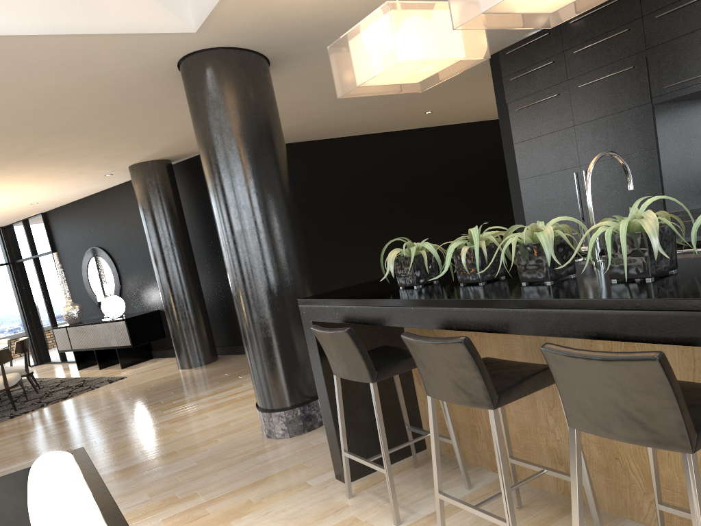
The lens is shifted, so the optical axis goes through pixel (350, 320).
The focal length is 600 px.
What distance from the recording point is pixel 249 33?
3894mm

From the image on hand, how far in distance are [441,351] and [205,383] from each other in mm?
5242

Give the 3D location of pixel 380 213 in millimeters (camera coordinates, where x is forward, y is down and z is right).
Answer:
(9312, -1657, 459)

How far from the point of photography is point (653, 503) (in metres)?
2.38

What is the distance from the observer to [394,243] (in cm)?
946

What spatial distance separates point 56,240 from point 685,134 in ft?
32.0

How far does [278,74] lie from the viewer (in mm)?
4981

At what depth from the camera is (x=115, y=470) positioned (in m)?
4.47

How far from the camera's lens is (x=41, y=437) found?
5.93 metres

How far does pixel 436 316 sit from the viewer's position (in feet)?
7.59

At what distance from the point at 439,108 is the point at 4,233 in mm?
8528

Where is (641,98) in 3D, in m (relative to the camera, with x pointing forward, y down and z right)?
(4.61, -1.70, 2.22)

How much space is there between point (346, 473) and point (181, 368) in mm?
5452

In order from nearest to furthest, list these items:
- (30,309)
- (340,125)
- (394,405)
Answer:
(394,405) < (340,125) < (30,309)

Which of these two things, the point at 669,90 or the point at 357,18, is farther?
the point at 669,90

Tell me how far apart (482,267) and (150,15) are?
8.44ft

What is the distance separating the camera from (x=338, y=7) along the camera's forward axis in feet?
12.3

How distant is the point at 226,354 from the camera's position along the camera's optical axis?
8574mm

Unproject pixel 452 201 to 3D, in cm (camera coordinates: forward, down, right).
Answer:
(1001, -197, 168)

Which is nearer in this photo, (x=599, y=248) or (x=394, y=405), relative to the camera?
(x=599, y=248)

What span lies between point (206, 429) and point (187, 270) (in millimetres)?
3449

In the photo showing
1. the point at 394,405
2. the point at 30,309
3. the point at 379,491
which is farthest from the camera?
the point at 30,309

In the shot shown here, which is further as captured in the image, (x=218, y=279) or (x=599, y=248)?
(x=218, y=279)
